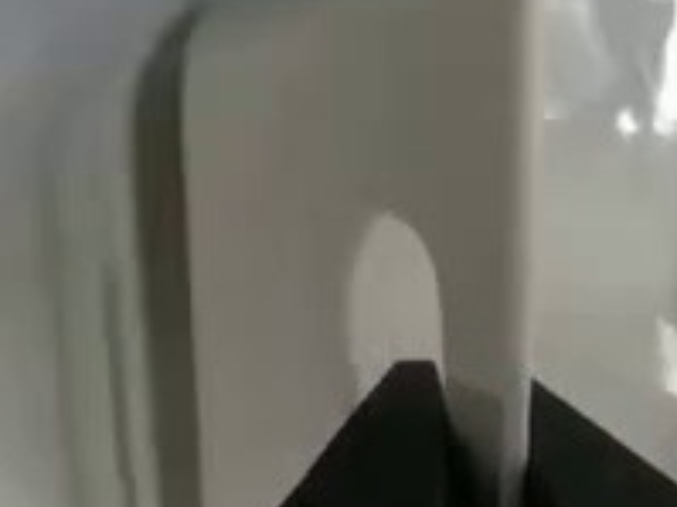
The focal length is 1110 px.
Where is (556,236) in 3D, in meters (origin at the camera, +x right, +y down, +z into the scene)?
(0.042, -0.003, 0.213)

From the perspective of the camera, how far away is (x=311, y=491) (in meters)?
0.08

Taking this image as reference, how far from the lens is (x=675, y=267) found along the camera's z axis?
0.23m

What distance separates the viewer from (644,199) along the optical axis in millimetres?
221

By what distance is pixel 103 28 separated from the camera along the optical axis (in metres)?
0.24

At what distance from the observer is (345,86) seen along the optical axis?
0.417 ft

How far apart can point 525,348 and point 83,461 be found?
0.18 metres

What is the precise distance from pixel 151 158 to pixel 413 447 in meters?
0.17

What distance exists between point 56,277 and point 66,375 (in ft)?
0.07

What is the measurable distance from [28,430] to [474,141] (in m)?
0.17

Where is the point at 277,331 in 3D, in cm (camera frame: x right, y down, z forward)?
(-0.8, 1.1, 15.8)

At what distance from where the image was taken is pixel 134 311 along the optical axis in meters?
0.25

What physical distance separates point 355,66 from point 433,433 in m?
0.05

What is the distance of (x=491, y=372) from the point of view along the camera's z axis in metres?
0.09

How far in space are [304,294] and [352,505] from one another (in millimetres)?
71

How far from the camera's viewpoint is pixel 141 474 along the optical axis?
0.827 feet

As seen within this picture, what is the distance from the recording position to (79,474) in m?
0.25

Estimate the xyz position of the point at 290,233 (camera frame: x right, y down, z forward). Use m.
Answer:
(-0.006, -0.003, 0.150)
